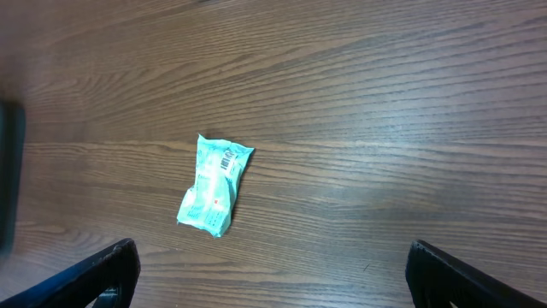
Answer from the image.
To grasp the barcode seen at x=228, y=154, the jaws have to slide left.
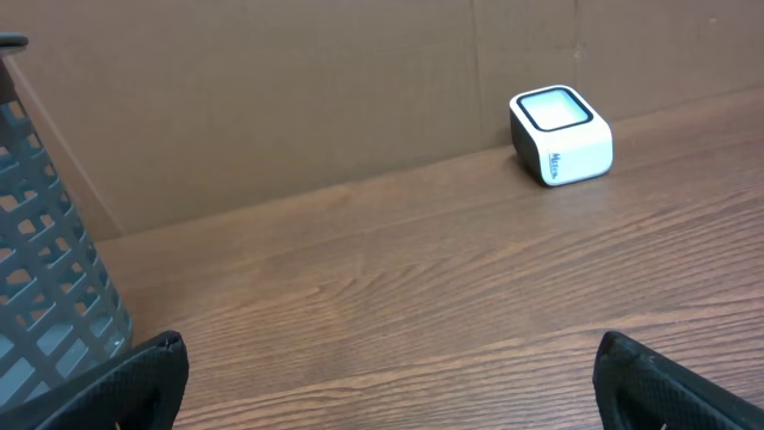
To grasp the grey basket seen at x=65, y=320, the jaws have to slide left.
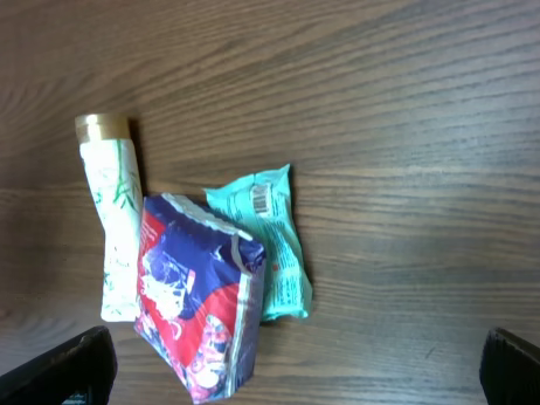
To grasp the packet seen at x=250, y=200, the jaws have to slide left.
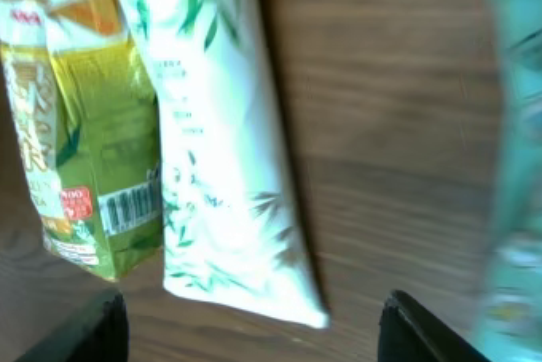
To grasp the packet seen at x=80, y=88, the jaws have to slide left.
